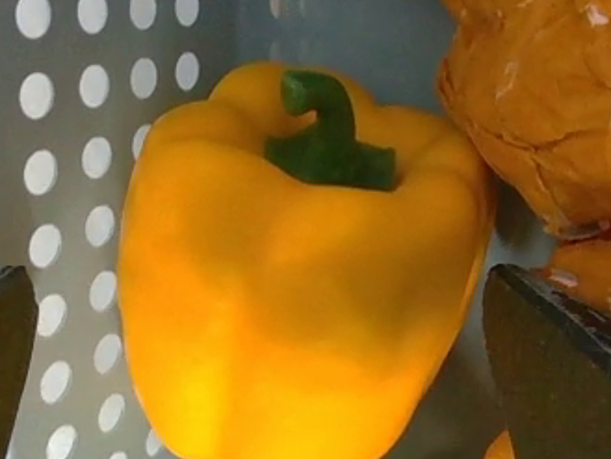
Query: Which sits closer to the camera, the yellow pepper at (294, 285) or the surface at (201, 426), in this frame?
Result: Should be the yellow pepper at (294, 285).
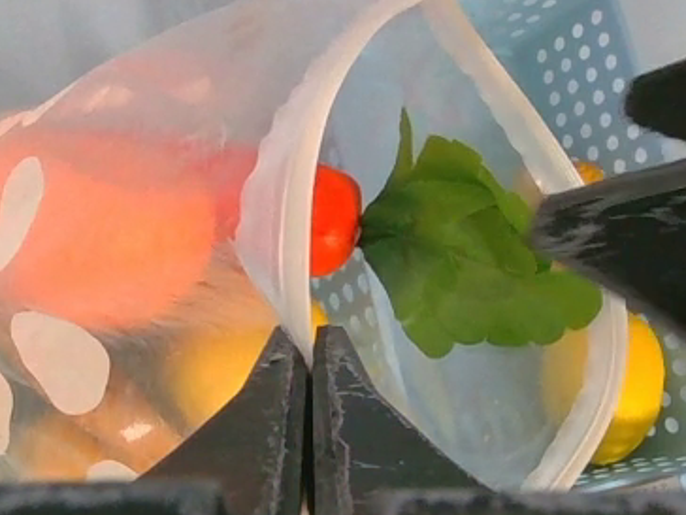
Query: Which sits closer to the camera, the surface at (136, 248) or the surface at (494, 263), in this frame?
Result: Should be the surface at (136, 248).
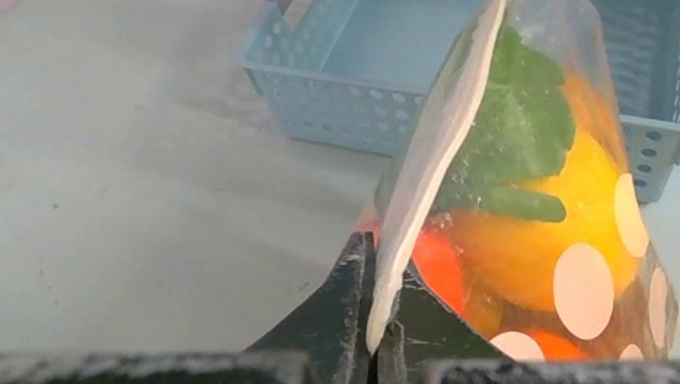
Query: Which sits closer to the camera, the surface at (169, 146) or the food at (522, 242), in this frame?
Result: Should be the food at (522, 242).
